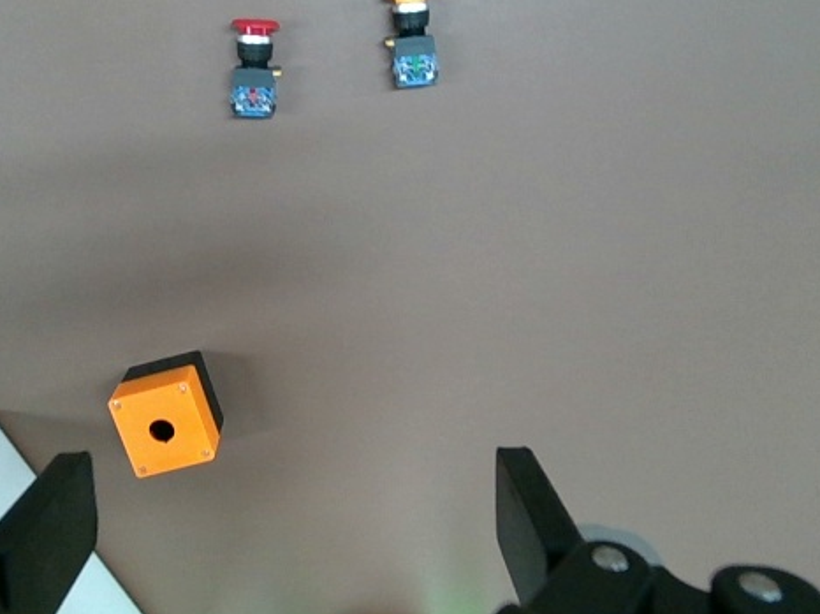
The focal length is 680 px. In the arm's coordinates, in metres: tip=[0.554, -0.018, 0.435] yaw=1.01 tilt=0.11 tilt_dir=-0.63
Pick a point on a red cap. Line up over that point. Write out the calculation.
Red cap: at (248, 25)
Going straight down, the gripper lands at: (326, 171)
Gap right in the image ≈ -0.059 m
Gap up in the image ≈ 0.121 m
Image right, in the arm's axes = (cos(yaw), sin(yaw)) = (cos(1.01), sin(1.01)) = (0.532, 0.847)
Image up, in the arm's axes = (-sin(yaw), cos(yaw)) = (-0.847, 0.532)
Move = gap right × image right + gap up × image up = -0.059 × (0.532, 0.847) + 0.121 × (-0.847, 0.532) = (-0.134, 0.014) m
Goal = tip + move = (0.554, -0.018) + (-0.134, 0.014) = (0.420, -0.004) m
Distance to move = √((-0.134)² + 0.014²) = 0.135 m
Lined up before the move (within 0.02 m)? 0.135 ≥ 0.02, so no
